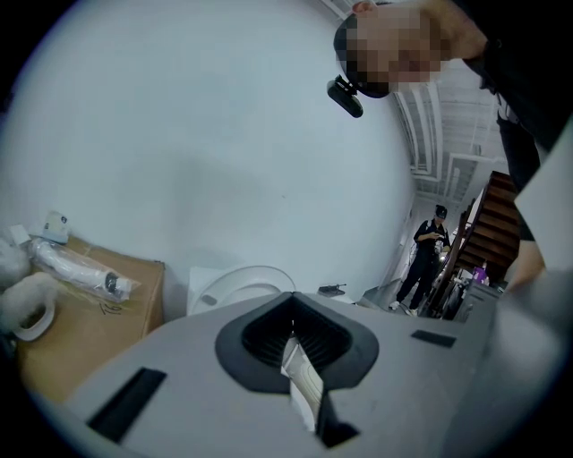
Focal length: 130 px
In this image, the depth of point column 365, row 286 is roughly 165.2 centimeters.
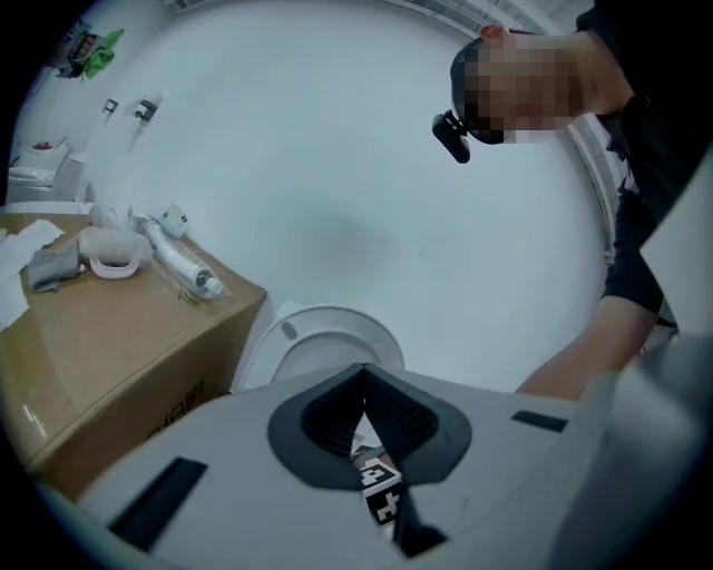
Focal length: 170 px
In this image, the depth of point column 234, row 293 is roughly 41.9 centimeters.
